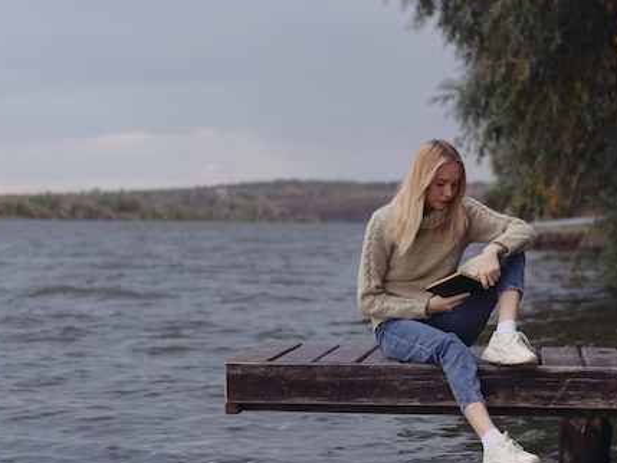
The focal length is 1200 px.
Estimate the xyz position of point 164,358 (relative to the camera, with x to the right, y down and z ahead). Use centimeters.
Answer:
(-172, 152, 1437)

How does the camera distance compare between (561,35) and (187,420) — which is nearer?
(187,420)

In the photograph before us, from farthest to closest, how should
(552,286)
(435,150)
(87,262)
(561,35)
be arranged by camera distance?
(87,262) > (552,286) > (561,35) > (435,150)

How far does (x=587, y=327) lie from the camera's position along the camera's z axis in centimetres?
1592

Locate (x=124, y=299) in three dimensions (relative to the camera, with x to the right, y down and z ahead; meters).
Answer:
(-3.96, 1.47, 25.84)

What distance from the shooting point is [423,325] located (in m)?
6.35

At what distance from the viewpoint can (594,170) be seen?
64.1ft

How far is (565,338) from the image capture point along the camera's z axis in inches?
570

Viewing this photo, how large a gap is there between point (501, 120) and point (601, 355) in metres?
12.6

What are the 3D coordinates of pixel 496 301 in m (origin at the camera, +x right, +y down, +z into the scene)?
(1.04, 0.38, 6.59)

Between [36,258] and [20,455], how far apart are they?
1746 inches

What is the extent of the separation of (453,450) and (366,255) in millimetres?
2397

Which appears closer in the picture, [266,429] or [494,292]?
[494,292]

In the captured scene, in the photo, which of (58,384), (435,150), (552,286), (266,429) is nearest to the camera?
(435,150)

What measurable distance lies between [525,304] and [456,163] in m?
14.7

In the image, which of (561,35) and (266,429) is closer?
(266,429)

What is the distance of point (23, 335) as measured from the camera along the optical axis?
17408 mm

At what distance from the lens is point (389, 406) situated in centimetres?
625

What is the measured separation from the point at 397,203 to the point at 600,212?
52.2ft

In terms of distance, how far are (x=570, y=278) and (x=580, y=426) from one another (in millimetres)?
22090

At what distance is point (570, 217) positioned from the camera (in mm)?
49944

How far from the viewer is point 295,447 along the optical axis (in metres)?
8.52

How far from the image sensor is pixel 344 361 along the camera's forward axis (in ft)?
20.7
